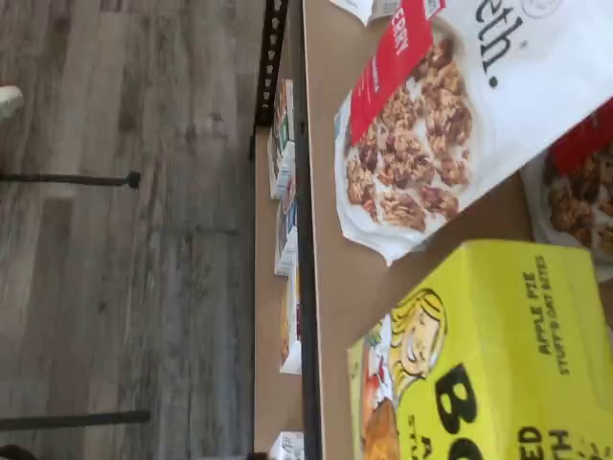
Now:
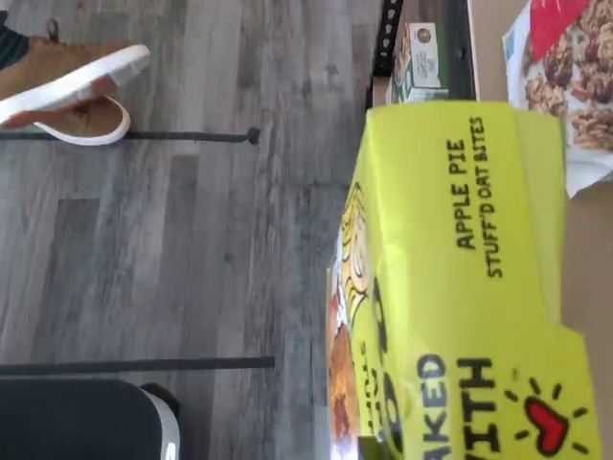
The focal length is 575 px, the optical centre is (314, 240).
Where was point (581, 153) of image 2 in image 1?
[390, 229]
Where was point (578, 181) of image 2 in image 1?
[391, 252]
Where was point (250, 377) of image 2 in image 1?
[124, 432]
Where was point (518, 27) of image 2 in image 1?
[343, 111]
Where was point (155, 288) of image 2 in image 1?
[20, 341]
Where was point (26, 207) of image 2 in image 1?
out of view
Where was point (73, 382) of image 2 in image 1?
out of view
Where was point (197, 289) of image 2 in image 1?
[68, 341]
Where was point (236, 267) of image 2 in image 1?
[111, 317]
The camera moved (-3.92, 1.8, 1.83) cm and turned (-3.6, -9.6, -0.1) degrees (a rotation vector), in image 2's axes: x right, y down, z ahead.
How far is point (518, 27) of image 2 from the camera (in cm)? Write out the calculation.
Match in image 1: (343, 111)
Lens distortion: small
Without the rotation = (343, 111) rotated by (3.6, 9.6, 0.1) degrees = (443, 69)
Disparity in x = 443 - 518 = -75 px
Pixels from centre = 443 - 314 = 129 px
Depth = (focal length * move right - pixels from centre * move ahead) / disparity = (575 * (-3.92) - 129 * 1.83) / (-75) = (-2254 - 236.07) / (-75) = -2490.07 / (-75) = 33.2 cm
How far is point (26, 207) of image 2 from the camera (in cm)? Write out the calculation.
Match in image 1: out of view, so can't triangulate
Estimated depth ~ 112.9 cm
